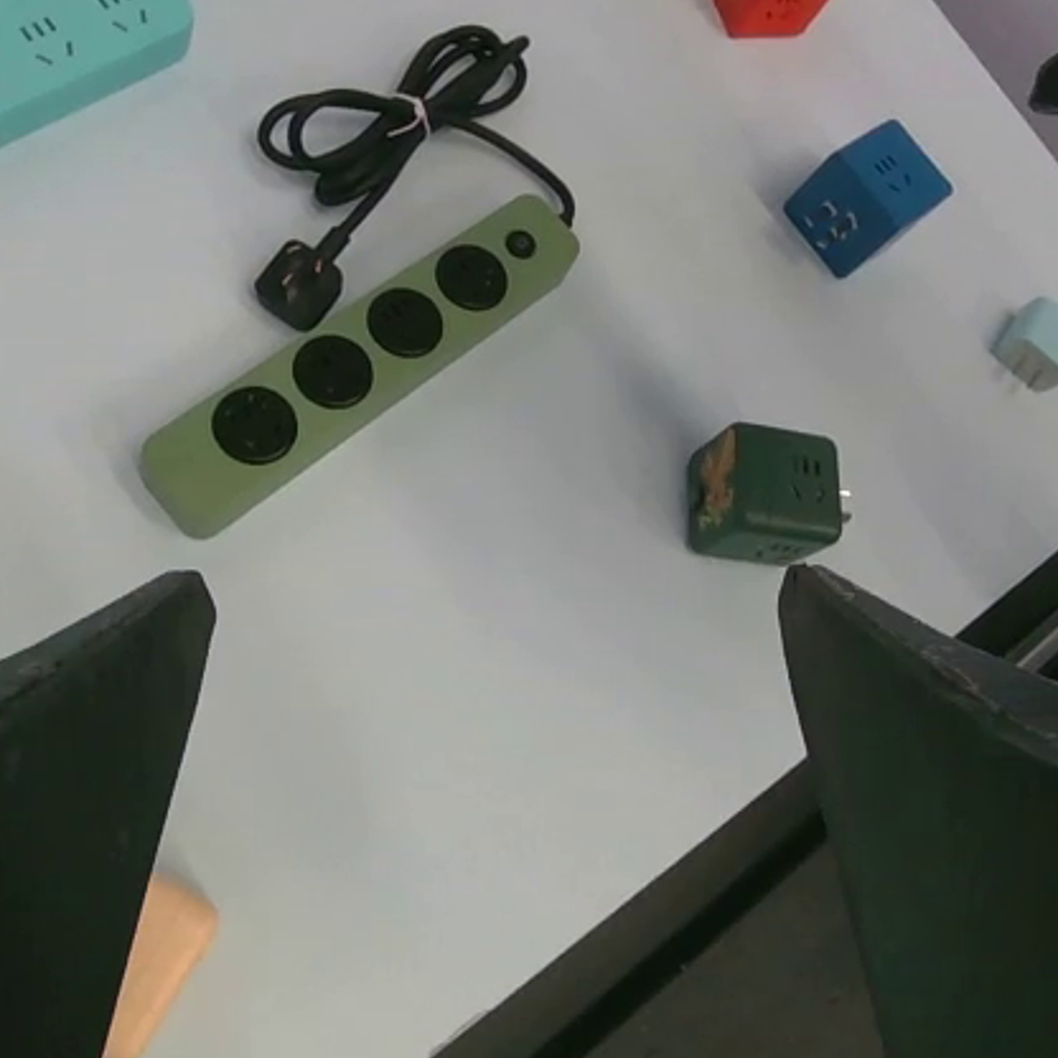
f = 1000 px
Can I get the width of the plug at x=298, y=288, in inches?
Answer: 1.4
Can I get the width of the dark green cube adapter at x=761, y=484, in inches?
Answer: 3.0
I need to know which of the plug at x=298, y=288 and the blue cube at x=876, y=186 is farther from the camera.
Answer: blue cube
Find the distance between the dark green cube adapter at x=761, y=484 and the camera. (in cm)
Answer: 47.5
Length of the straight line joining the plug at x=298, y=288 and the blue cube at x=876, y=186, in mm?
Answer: 331
